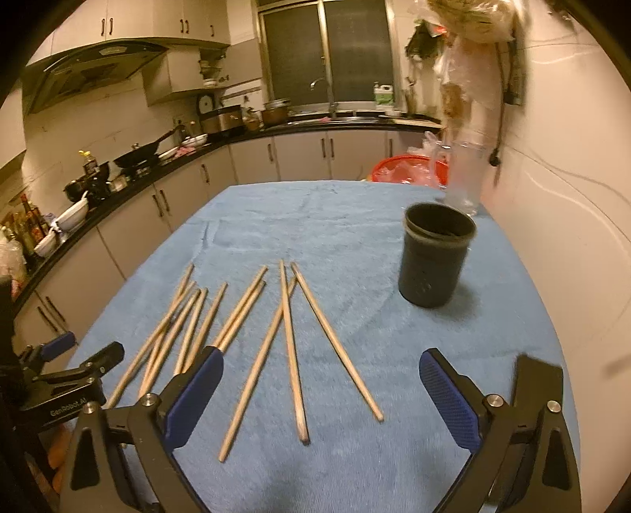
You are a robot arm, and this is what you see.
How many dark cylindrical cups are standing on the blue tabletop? There is one dark cylindrical cup on the blue tabletop.
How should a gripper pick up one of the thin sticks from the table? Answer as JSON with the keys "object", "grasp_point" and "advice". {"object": "thin stick", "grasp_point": "near the middle", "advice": "Close the jaws across its narrow width and lift gently, without disturbing the sticks beside it."}
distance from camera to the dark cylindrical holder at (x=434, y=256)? 0.218 m
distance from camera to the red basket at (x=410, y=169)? 0.677 m
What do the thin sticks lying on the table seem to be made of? They seem to be made of wood or bamboo.
